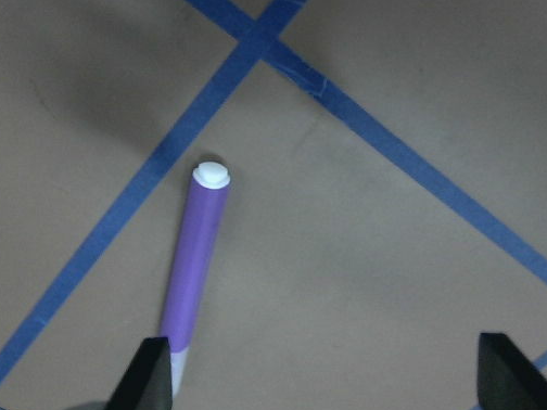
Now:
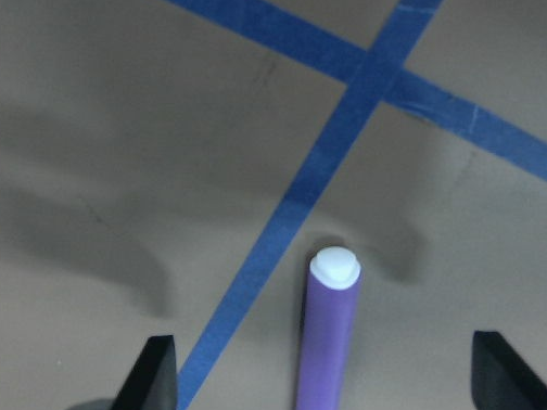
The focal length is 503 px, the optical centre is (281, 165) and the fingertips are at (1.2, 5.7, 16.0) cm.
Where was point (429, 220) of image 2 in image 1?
[284, 157]
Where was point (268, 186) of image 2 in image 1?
[172, 104]
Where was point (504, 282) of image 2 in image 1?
[333, 217]
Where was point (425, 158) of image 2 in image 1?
[287, 109]
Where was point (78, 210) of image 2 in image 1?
[29, 92]
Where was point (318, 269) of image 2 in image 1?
[199, 175]
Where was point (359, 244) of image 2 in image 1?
[232, 164]
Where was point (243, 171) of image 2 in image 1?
[156, 89]
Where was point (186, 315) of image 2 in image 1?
[95, 196]
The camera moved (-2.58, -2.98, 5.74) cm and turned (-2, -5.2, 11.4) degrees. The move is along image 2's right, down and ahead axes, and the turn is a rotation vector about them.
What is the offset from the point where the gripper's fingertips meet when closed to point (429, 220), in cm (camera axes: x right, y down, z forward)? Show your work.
Match in image 1: (284, 157)
Lens distortion: small
Without the rotation = (284, 157) rotated by (2, 5.2, -11.4) degrees = (326, 134)
Parallax in x = 326 - 429 = -103 px
Pixels from centre = 326 - 281 = 45 px
Depth = (focal length * move right - pixels from centre * move ahead) / parallax = (503 * (-2.58) - 45 * 5.74) / (-103) = (-1297.74 - 258.3) / (-103) = -1556.04 / (-103) = 15.1 cm
Right of the camera = (x - centre x) * depth / focal length = (429 - 281) * 15.1 / 503 = 4.4 cm
Down from the camera = (y - centre y) * depth / focal length = (220 - 165) * 15.1 / 503 = 1.7 cm
Offset = (right, down, depth) - fingertips = (4.4, 1.7, 15.1) - (1.2, 5.7, 16.0) = (3.2, -4.0, -0.9) cm
Between the fingers? no
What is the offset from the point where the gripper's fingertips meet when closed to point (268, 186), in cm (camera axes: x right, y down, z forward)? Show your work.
Match in image 1: (172, 104)
Lens distortion: small
Without the rotation = (172, 104) rotated by (2, 5.2, -11.4) degrees = (207, 105)
Parallax in y = 105 - 186 = -81 px
Pixels from centre = 105 - 165 = -60 px
Depth = (focal length * move down - pixels from centre * move ahead) / parallax = (503 * (-2.98) - (-60) * 5.74) / (-81) = (-1498.94 - (-344.4)) / (-81) = -1154.54 / (-81) = 14.3 cm
Right of the camera = (x - centre x) * depth / focal length = (268 - 281) * 14.3 / 503 = -0.4 cm
Down from the camera = (y - centre y) * depth / focal length = (186 - 165) * 14.3 / 503 = 0.6 cm
Offset = (right, down, depth) - fingertips = (-0.4, 0.6, 14.3) - (1.2, 5.7, 16.0) = (-1.6, -5.1, -1.7) cm
Between the fingers? no
